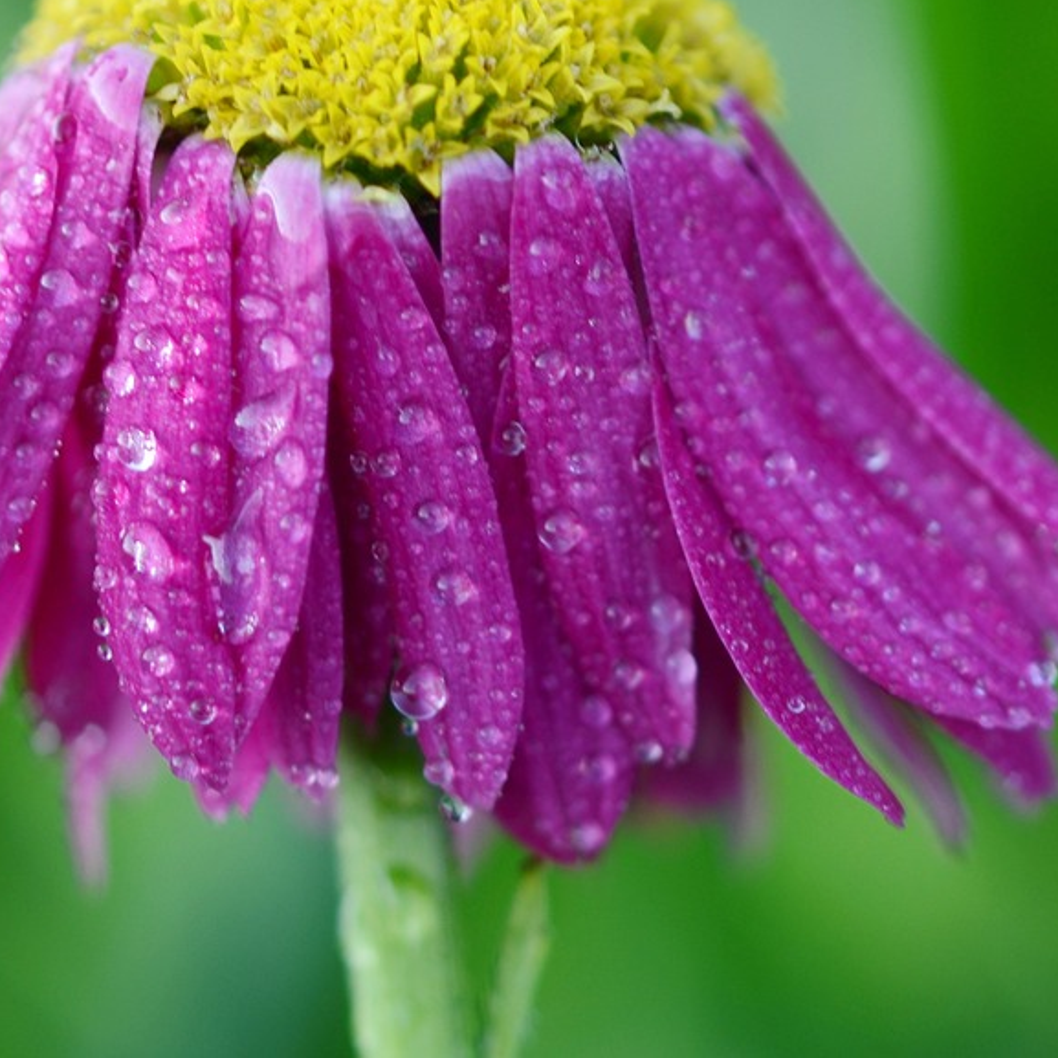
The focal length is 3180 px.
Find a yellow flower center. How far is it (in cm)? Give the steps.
Location: (402, 21)
Edges: (43, 0), (761, 50)
Apparent size = sqrt((761 - 43)**2 + (50 - 0)**2) = 720 px
True size ~ 2.0 cm
Distance = focal length * true size / apparent size = 3180 * 2.0 / 720 = 8.8 cm
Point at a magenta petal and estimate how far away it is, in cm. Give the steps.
Location: (175, 464)
Edges: (169, 765), (184, 145)
Apparent size = sqrt((184 - 169)**2 + (765 - 145)**2) = 620 px
True size ~ 1.6 cm
Distance = focal length * true size / apparent size = 3180 * 1.6 / 620 = 8.2 cm
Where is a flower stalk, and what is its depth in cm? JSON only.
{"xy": [396, 914], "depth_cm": 9.0}
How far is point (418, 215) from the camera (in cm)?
8.9
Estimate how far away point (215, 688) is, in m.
0.082
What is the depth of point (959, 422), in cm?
9.5
